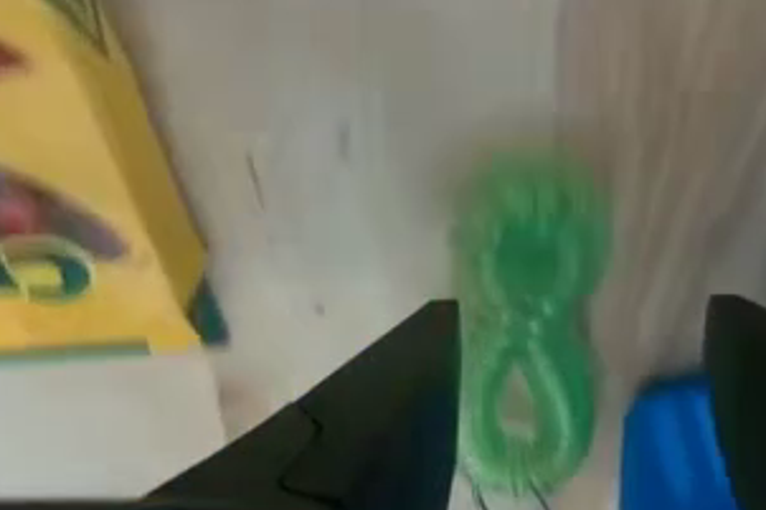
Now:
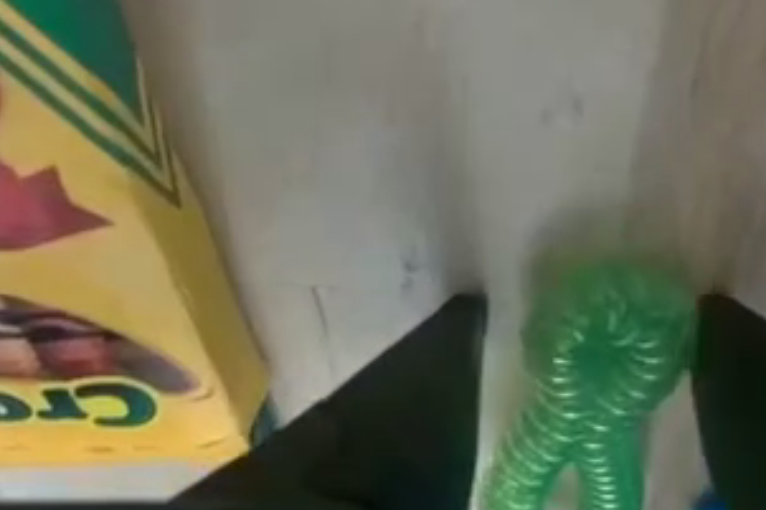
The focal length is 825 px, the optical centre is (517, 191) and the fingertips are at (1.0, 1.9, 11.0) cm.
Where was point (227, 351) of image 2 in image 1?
[163, 216]
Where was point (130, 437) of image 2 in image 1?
[67, 314]
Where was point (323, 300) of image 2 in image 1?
[258, 172]
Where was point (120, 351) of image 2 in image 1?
[50, 209]
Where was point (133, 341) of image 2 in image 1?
[62, 198]
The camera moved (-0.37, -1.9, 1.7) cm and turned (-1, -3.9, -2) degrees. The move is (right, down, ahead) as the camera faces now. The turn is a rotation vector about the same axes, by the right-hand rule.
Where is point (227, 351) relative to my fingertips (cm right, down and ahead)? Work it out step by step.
In image 1: (163, 216)
Lens distortion: small
Without the rotation = (163, 216) rotated by (1, 3.9, 2) degrees = (227, 190)
Shift in y = 190 - 351 = -161 px
Pixels from centre = 190 - 191 = -1 px
Depth = (focal length · move down - pixels from centre · move ahead) / shift = (825 · (-1.9) - (-1) · 1.7) / (-161) = (-1567.5 - (-1.7)) / (-161) = -1565.8 / (-161) = 9.7 cm
Right of the camera = (x - centre x) · depth / focal length = (227 - 517) · 9.7 / 825 = -3.4 cm
Down from the camera = (y - centre y) · depth / focal length = (351 - 191) · 9.7 / 825 = 1.9 cm
From the fingertips = (right, down, depth) - fingertips = (-3.4, 1.9, 9.7) - (1.0, 1.9, 11.0) = (-4.4, 0.0, -1.3) cm
If I closed now, would that point be between the fingertips? maybe
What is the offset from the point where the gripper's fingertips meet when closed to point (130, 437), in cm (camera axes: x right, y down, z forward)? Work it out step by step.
In image 1: (67, 314)
Lens distortion: small
Without the rotation = (67, 314) rotated by (1, 3.9, 2) degrees = (135, 281)
Shift in y = 281 - 437 = -156 px
Pixels from centre = 281 - 191 = 90 px
Depth = (focal length · move down - pixels from centre · move ahead) / shift = (825 · (-1.9) - 90 · 1.7) / (-156) = (-1567.5 - 153) / (-156) = -1720.5 / (-156) = 11.0 cm
Right of the camera = (x - centre x) · depth / focal length = (130 - 517) · 11.0 / 825 = -5.2 cm
Down from the camera = (y - centre y) · depth / focal length = (437 - 191) · 11.0 / 825 = 3.3 cm
From the fingertips = (right, down, depth) - fingertips = (-5.2, 3.3, 11.0) - (1.0, 1.9, 11.0) = (-6.2, 1.4, 0.0) cm
If I closed now, would that point be between the fingertips? no
